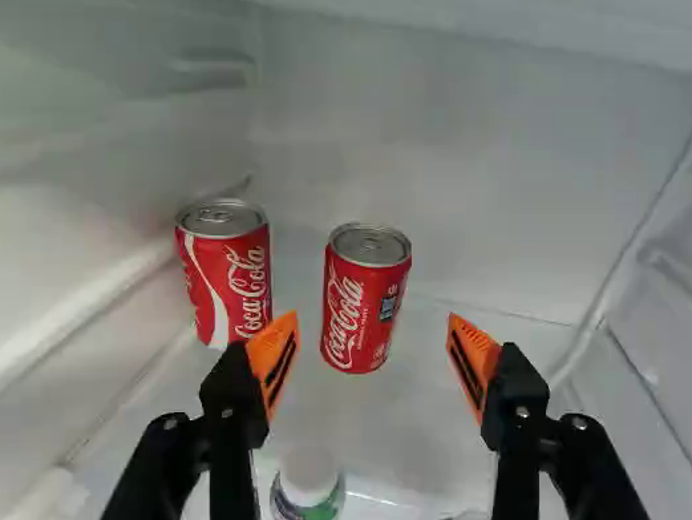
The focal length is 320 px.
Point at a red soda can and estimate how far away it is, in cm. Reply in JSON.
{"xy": [365, 299], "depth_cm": 20.8}
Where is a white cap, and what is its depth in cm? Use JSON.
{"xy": [310, 474], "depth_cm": 21.6}
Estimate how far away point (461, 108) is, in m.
0.255
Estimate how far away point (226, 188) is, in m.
0.267
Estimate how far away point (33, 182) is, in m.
0.130
